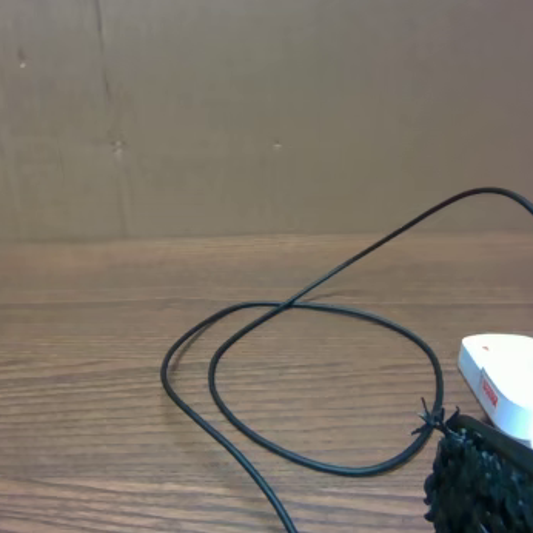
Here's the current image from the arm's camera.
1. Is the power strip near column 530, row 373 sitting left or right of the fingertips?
right
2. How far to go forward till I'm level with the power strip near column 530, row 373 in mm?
186
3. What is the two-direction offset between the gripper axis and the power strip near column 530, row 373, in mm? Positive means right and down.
[209, 128]
